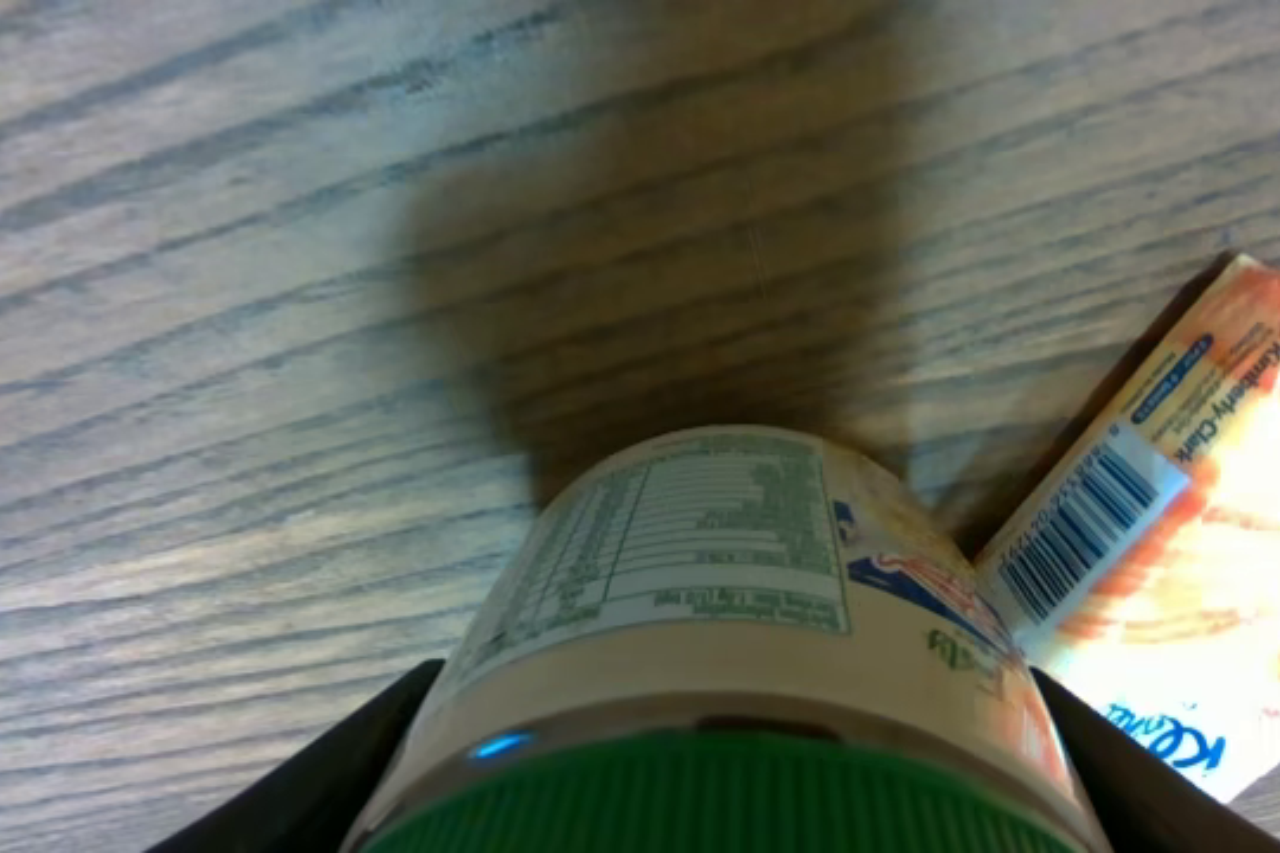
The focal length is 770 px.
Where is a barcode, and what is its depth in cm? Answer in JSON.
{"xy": [1122, 482], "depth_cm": 10.8}
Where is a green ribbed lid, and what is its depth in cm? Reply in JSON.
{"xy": [733, 792], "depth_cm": 5.3}
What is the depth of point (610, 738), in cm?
5.8
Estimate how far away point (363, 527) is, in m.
0.119
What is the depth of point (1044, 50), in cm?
9.2
